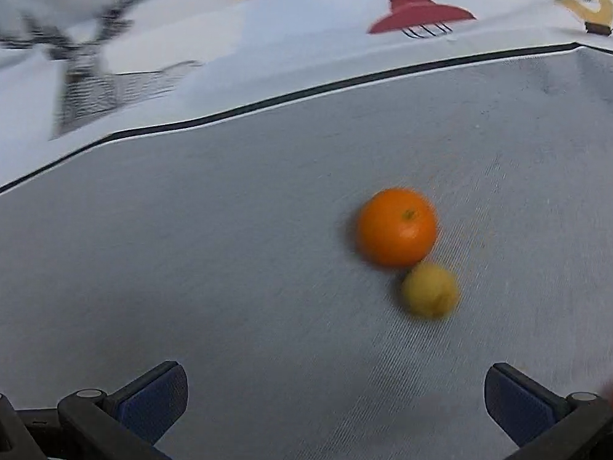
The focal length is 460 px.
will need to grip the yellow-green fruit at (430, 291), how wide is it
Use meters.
approximately 0.026 meters

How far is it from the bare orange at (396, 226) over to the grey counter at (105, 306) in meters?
approximately 0.149 meters

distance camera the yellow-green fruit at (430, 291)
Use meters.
approximately 0.199 meters

